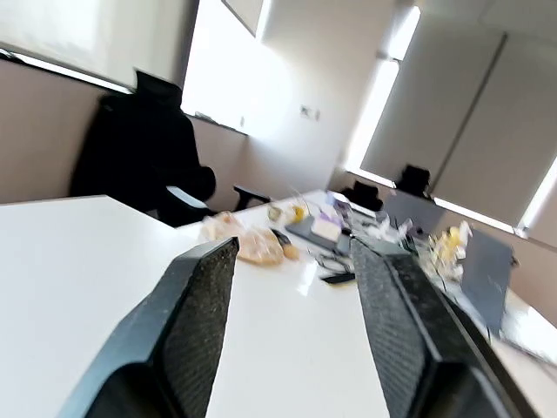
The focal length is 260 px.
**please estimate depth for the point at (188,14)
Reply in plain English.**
Around 1.539 m.

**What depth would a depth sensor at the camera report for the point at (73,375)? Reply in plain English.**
0.249 m or so.

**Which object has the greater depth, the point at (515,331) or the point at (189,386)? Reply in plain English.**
It would be the point at (515,331).

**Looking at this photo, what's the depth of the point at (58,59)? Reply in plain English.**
I'd say 1.070 m.

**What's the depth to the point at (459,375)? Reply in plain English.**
I'd estimate 0.049 m.

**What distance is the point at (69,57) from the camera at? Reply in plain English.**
Roughly 1.104 m from the viewpoint.

